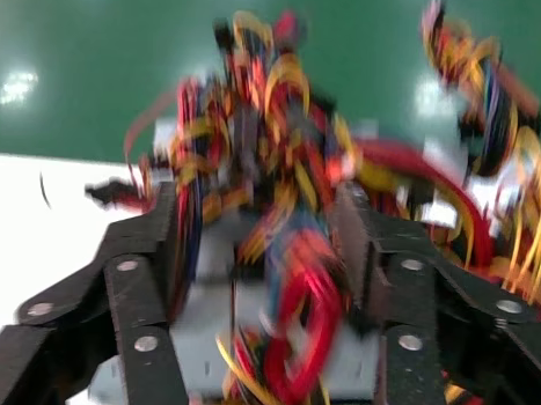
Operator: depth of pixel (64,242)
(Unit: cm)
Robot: approx. 53.5 centimeters
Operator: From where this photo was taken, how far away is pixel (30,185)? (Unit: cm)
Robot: approx. 58.1 centimeters
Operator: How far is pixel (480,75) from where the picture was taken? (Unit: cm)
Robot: approx. 33.3 centimeters
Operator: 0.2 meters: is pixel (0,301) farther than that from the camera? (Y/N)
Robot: Y
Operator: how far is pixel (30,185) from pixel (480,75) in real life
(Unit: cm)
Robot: approx. 49.2 centimeters
